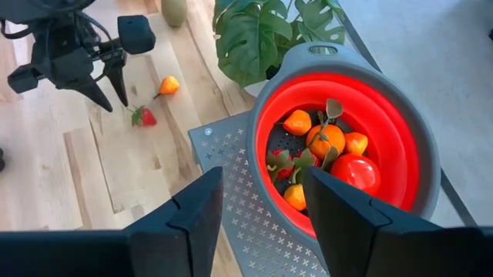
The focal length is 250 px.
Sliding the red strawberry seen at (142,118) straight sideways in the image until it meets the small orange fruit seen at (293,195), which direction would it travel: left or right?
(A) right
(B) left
(A)
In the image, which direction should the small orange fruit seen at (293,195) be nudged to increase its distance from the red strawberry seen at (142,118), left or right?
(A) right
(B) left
(A)
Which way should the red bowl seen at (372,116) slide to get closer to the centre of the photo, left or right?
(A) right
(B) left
(B)
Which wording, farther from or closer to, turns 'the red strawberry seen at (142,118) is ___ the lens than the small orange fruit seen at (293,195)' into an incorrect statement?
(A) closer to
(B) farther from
(A)
